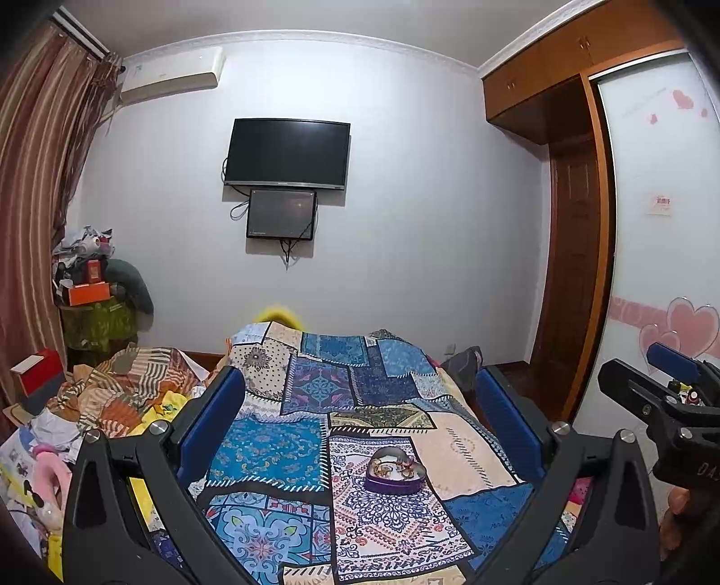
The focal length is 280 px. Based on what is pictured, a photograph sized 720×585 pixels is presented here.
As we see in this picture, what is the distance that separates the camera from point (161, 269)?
1452mm

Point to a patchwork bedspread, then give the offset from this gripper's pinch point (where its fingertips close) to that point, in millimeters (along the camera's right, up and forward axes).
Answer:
(288,450), offset (-135, -267, 313)

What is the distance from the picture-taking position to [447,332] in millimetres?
1921

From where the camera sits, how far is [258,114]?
1417mm

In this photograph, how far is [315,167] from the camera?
58.54 inches

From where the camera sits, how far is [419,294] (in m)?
1.823

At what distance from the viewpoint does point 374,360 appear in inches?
38.81

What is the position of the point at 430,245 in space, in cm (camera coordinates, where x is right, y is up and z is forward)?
(46.3, 29.6, 177.6)

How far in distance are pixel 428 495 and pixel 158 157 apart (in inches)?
84.11

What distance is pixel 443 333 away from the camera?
6.286 feet

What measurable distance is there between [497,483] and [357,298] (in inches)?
56.91

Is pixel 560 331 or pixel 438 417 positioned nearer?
pixel 438 417

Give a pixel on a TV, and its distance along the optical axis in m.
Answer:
[287, 153], 1.437 m

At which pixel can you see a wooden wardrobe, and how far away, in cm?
(576, 270), 158.4 cm

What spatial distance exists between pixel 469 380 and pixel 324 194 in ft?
4.832

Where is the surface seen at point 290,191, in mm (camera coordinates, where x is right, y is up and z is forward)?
(-404, 564, 1482)

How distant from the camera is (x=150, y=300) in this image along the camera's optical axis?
1.408 m

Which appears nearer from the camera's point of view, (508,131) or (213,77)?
(213,77)

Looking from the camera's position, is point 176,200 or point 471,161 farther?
point 471,161

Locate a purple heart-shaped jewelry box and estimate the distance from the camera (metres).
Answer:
(395, 470), 0.385 metres

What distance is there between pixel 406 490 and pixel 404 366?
2.006ft
